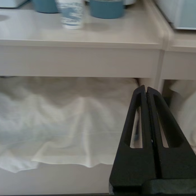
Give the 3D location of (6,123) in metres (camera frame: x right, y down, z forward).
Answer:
(-0.352, 0.100, 0.798)

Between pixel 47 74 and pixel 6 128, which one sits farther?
pixel 6 128

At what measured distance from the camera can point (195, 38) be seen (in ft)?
1.527

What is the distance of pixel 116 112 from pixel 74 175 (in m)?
0.381

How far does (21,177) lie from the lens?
913 mm

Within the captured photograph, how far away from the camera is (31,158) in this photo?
2.599 ft

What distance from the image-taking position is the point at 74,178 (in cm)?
90.3

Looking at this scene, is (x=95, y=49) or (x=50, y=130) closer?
(x=95, y=49)

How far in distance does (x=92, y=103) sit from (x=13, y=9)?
1.348 feet

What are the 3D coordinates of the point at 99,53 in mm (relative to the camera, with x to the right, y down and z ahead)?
(7, -112, 472)

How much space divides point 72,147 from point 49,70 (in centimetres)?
37.6

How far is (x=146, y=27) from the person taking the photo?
20.68 inches

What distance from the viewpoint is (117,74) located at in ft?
1.680

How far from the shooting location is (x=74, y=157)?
0.772m

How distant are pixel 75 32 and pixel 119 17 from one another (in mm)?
187

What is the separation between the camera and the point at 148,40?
0.449 metres

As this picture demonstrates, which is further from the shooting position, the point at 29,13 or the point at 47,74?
the point at 29,13

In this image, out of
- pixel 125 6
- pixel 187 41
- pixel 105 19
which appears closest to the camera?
pixel 187 41

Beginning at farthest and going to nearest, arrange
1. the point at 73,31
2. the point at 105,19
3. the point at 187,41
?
the point at 105,19, the point at 73,31, the point at 187,41

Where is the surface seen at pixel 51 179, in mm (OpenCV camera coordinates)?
(-215, 389, 918)

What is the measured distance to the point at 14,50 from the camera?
0.490 m

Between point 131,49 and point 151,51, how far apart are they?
52mm

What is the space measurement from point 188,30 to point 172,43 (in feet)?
0.442
